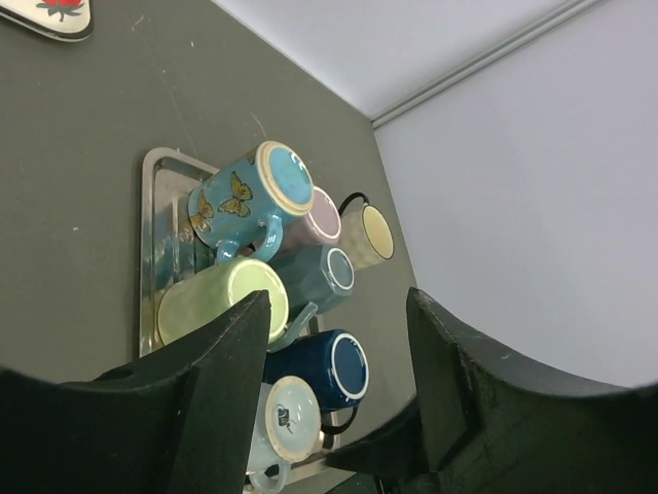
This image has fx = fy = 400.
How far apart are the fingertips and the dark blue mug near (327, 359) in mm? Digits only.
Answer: 276
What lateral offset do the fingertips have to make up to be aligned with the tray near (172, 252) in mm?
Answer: 164 left
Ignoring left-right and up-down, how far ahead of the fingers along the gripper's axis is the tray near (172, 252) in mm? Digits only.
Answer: 170
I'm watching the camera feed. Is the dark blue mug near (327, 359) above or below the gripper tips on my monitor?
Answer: below
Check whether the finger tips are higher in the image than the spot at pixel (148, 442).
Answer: yes
